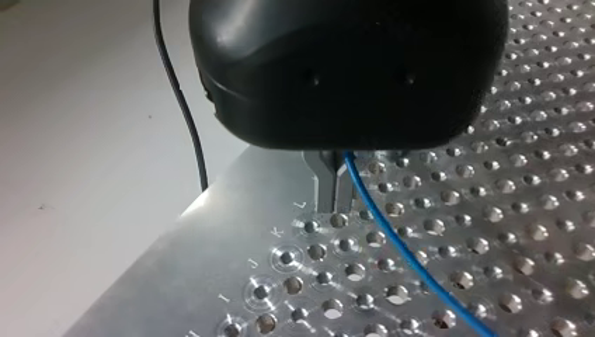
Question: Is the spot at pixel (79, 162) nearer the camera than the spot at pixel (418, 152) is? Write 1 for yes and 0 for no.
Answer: 0

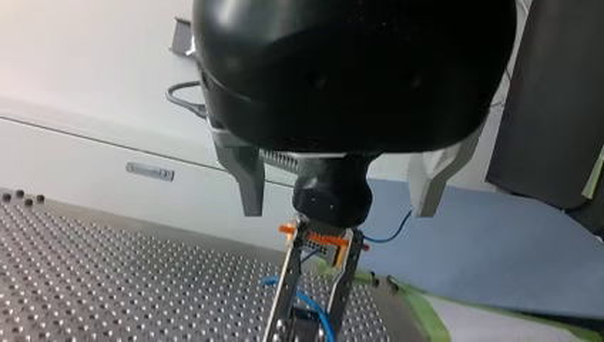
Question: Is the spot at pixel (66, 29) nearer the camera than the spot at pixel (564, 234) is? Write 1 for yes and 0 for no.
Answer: 0

